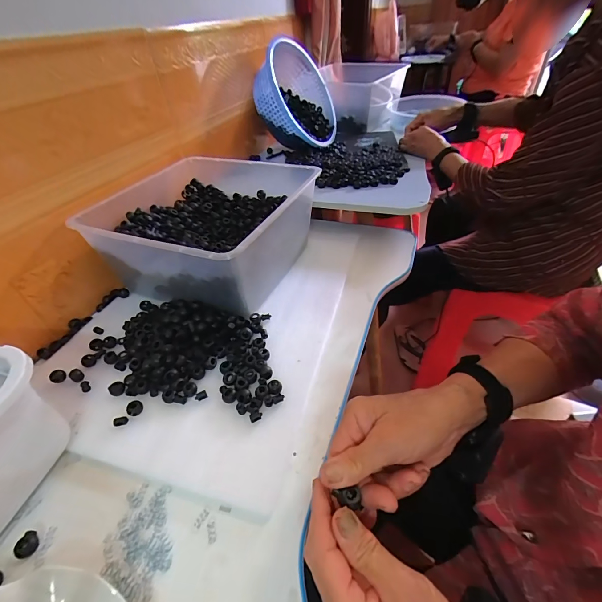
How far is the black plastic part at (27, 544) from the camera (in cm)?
29.9
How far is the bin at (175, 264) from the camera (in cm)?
56.9
